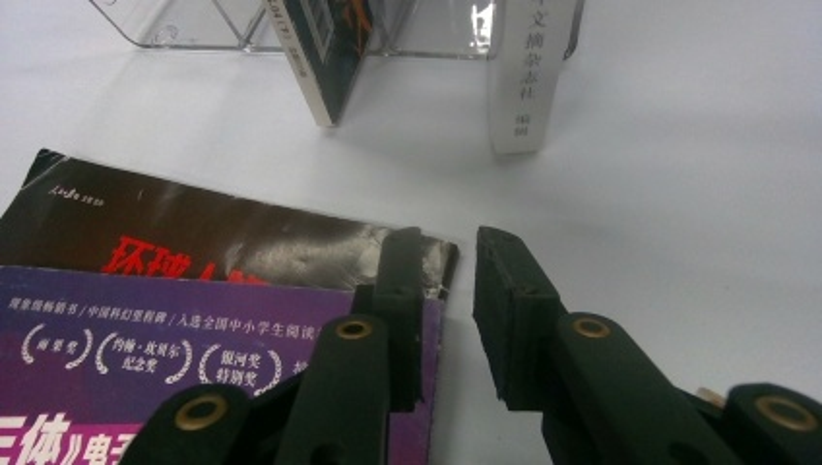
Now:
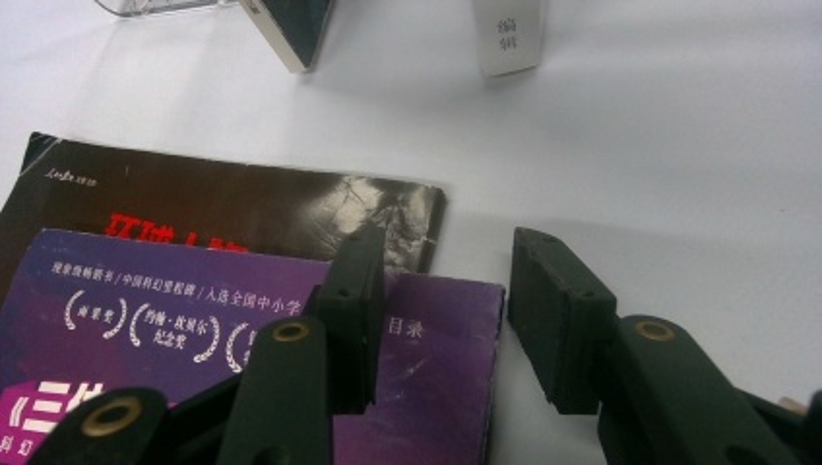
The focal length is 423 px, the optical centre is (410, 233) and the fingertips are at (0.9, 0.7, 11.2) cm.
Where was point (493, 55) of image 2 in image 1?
[506, 138]
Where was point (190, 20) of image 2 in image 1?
[214, 61]
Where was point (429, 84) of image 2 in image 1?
[444, 152]
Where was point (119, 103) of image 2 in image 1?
[133, 129]
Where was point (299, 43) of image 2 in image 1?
[330, 100]
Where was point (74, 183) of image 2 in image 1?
[79, 201]
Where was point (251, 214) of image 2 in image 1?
[273, 250]
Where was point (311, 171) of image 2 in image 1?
[334, 217]
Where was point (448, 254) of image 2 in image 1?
[457, 304]
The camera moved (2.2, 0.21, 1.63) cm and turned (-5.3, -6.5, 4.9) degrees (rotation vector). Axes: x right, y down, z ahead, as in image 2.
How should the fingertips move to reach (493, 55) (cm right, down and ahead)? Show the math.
In image 1: (506, 138)
Lens distortion: small
Corrected for the turn = (506, 138) rotated by (5.3, 6.5, -4.9) degrees = (551, 81)
Shift in x = 551 - 493 = 58 px
Pixels from centre = 551 - 410 = 141 px
Depth = (focal length · move right - pixels from centre · move ahead) / shift = (423 · 2.2 - 141 · 1.63) / 58 = (930.6 - 229.83) / 58 = 700.77 / 58 = 12.1 cm
Right of the camera = (x - centre x) · depth / focal length = (493 - 410) · 12.1 / 423 = 2.4 cm
Down from the camera = (y - centre y) · depth / focal length = (55 - 233) · 12.1 / 423 = -5.1 cm
Offset = (right, down, depth) - fingertips = (2.4, -5.1, 12.1) - (0.9, 0.7, 11.2) = (1.5, -5.8, 0.9) cm
Is that point where the fingertips would close? no
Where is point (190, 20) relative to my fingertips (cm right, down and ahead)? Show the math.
In image 1: (214, 61)
Lens distortion: small
Corrected for the turn = (214, 61) rotated by (5.3, 6.5, -4.9) degrees = (248, 39)
Shift in x = 248 - 190 = 58 px
Pixels from centre = 248 - 410 = -162 px
Depth = (focal length · move right - pixels from centre · move ahead) / shift = (423 · 2.2 - (-162) · 1.63) / 58 = (930.6 - (-264.06)) / 58 = 1194.66 / 58 = 20.6 cm
Right of the camera ≈ -10.8 cm
Down from the camera ≈ -10.4 cm
Offset = (right, down, depth) - fingertips = (-10.8, -10.4, 20.6) - (0.9, 0.7, 11.2) = (-11.7, -11.1, 9.4) cm
Is that point where the fingertips would close? no
